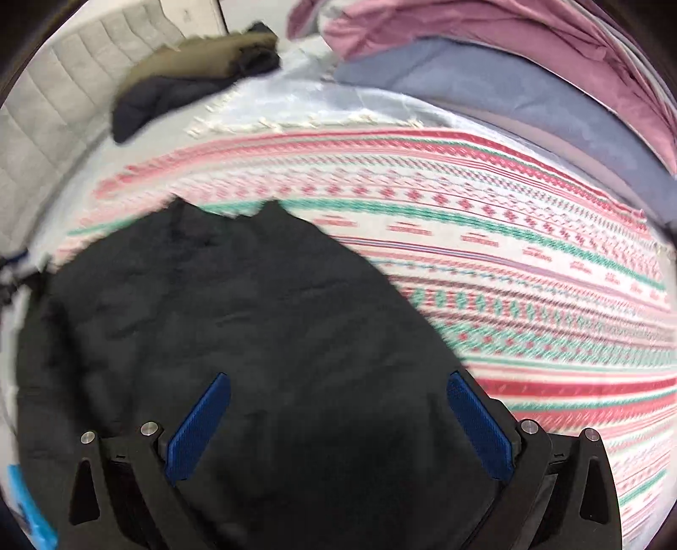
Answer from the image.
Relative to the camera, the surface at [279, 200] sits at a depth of 22.8 centimetres.
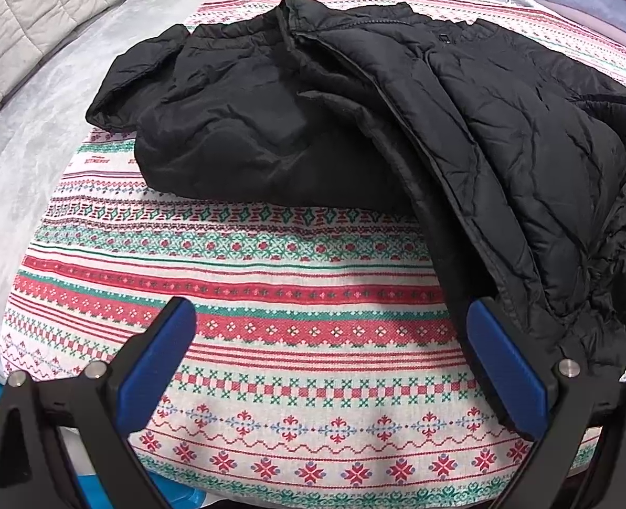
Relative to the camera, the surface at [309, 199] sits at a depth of 20.5 centimetres.
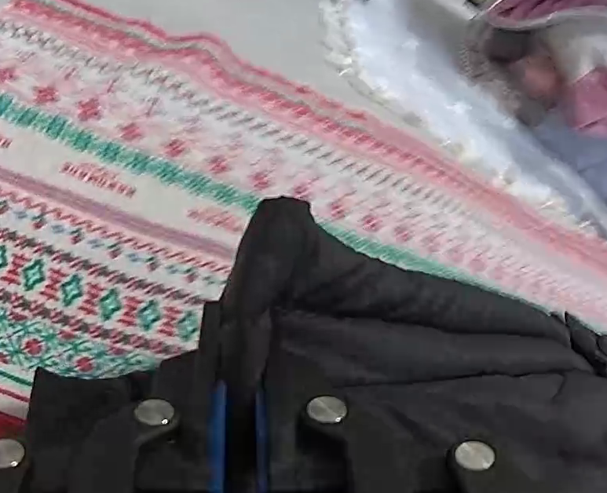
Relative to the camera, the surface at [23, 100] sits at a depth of 21.9 centimetres.
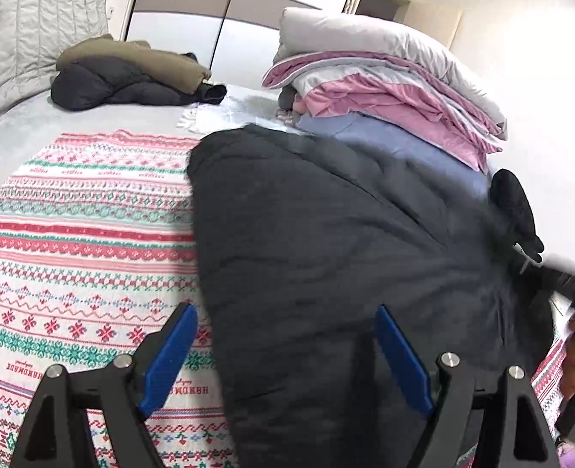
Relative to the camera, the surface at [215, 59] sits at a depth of 154.9 centimetres.
